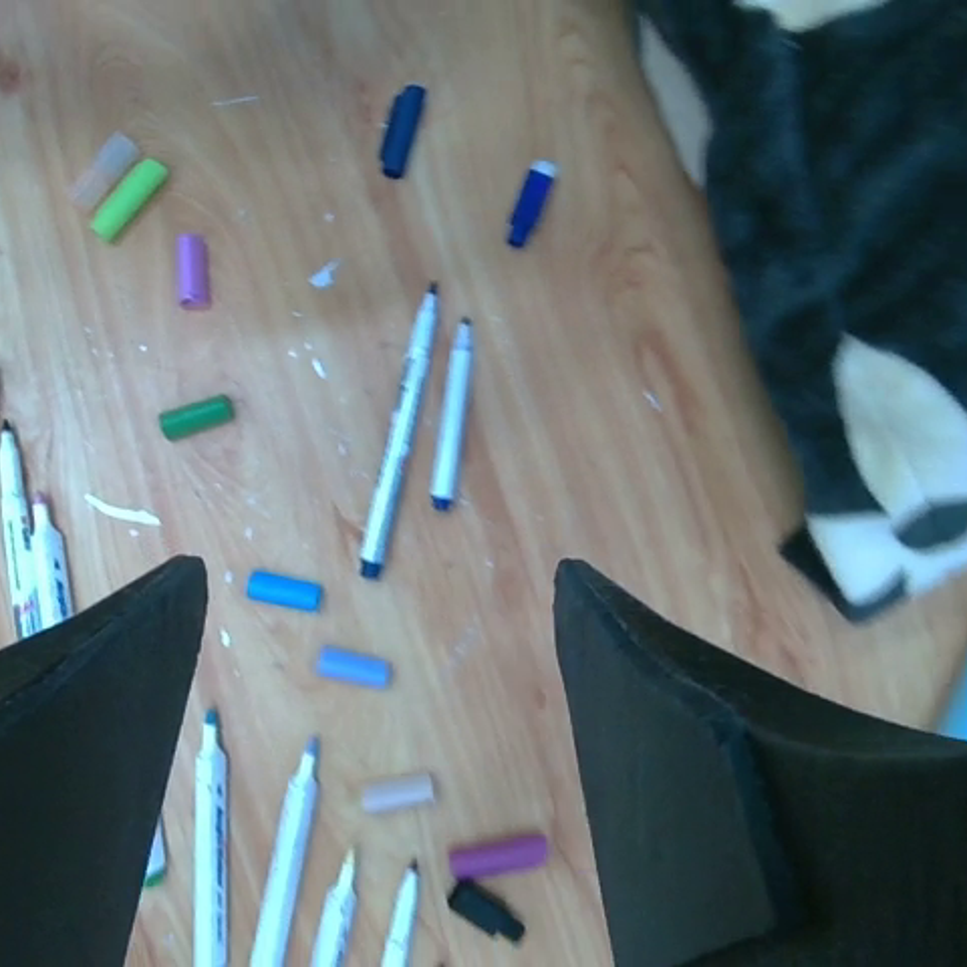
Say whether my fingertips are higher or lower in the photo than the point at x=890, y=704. Higher
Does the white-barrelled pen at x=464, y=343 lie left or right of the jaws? Right
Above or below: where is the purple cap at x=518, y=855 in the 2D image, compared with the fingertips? Below
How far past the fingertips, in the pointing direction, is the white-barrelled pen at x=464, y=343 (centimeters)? Approx. 19.1 cm
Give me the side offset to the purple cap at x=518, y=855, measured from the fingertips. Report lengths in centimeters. 5.2 cm to the right
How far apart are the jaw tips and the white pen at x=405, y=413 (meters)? Approx. 0.204 m
